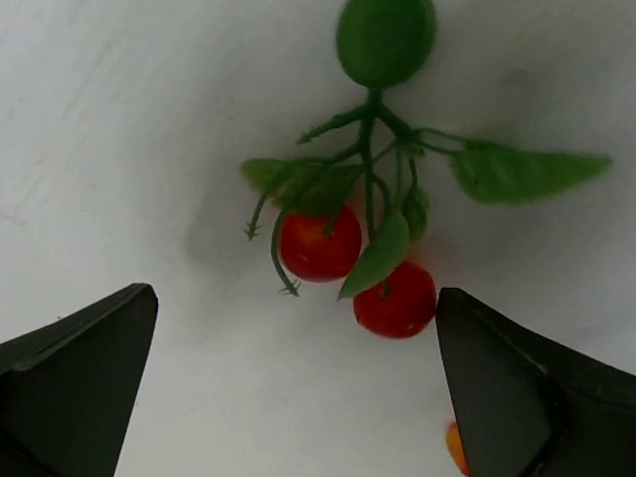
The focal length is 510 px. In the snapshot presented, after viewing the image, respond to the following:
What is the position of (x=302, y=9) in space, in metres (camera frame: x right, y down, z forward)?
(-0.004, -0.051, 0.114)

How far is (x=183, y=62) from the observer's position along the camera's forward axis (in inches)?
4.95

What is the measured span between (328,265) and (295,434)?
123mm

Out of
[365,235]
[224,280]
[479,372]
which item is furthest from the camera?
[224,280]

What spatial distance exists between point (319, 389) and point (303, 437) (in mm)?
40

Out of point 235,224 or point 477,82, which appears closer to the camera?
point 477,82

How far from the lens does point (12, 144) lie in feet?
0.489

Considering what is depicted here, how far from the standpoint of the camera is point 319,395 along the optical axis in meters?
0.209

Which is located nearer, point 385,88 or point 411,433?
point 385,88

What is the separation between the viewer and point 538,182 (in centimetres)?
13.2

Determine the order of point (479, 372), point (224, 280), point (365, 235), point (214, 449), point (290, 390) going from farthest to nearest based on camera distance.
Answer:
point (214, 449), point (290, 390), point (224, 280), point (365, 235), point (479, 372)

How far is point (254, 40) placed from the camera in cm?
12.0

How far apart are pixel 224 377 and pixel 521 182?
140mm

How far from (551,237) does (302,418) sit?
0.132m

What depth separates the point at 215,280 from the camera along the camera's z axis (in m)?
0.174

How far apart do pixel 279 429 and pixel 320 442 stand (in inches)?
0.80

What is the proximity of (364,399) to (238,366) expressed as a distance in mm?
53

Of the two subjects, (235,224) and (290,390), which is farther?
(290,390)

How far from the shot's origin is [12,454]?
0.081m

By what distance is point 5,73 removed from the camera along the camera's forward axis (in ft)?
0.441

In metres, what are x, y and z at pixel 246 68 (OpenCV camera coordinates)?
(-0.017, -0.042, 0.124)

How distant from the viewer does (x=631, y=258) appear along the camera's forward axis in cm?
14.4

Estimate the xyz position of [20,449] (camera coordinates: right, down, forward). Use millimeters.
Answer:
(-49, 35, 82)
